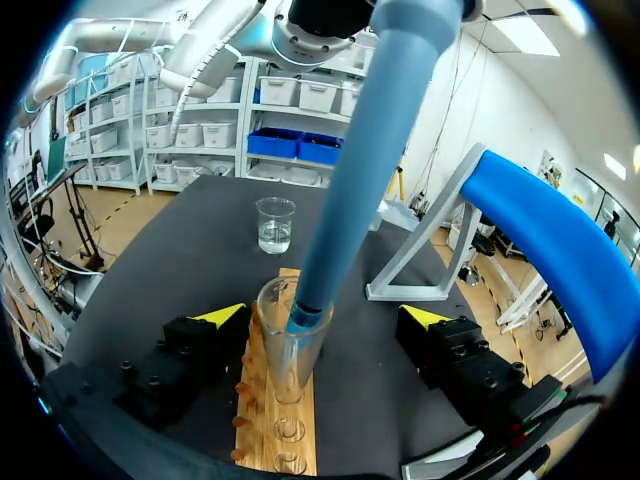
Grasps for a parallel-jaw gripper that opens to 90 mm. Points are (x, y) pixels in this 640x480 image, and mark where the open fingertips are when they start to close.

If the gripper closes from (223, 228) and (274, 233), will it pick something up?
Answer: No

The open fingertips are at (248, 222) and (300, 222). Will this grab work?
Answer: Yes

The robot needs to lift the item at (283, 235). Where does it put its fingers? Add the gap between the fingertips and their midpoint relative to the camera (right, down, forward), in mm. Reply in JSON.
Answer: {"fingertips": [[249, 219], [299, 222]], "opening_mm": 85, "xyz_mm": [-85, -21, 352]}

